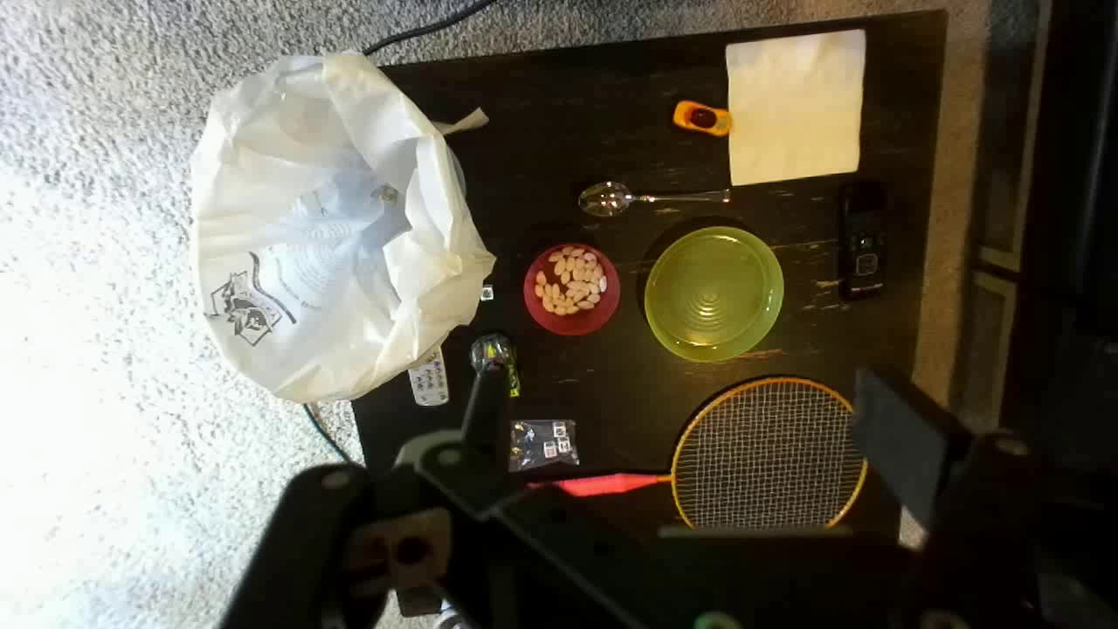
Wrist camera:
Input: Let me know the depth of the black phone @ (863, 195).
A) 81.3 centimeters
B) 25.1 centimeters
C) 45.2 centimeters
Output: A
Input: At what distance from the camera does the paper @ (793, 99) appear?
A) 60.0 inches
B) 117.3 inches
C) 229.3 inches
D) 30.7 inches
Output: D
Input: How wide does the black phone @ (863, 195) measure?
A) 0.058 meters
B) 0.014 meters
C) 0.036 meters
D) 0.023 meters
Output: A
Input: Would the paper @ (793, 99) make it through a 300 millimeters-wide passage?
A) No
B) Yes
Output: B
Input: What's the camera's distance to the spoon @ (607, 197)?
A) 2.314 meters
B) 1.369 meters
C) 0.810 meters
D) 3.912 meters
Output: C
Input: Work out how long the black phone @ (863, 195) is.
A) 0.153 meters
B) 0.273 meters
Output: A
